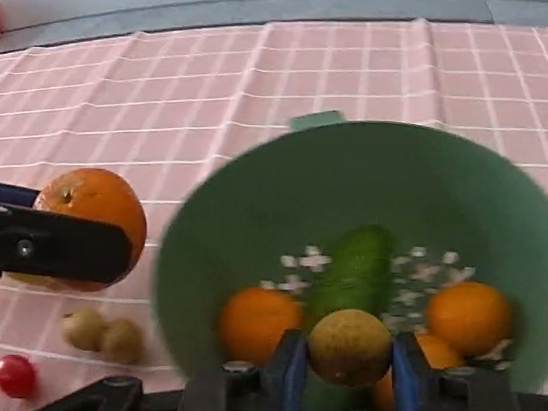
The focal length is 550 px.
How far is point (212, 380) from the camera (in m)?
0.094
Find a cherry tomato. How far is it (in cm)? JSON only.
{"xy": [15, 375], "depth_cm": 26.1}
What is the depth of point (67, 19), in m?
1.764
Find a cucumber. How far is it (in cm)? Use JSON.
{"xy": [356, 268], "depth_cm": 28.5}
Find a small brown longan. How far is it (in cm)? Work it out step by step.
Pixel: (349, 348)
Edges: (343, 385), (353, 309)
Size in the image = sqrt((353 - 343)**2 + (385 - 309)**2) = 77 px
True size ~ 2.1 cm
Depth = focal length * true size / size in the image = 550 * 2.1 / 77 = 15.0 cm
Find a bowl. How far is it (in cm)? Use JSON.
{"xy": [360, 170], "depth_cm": 31.8}
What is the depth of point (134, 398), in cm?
8.6
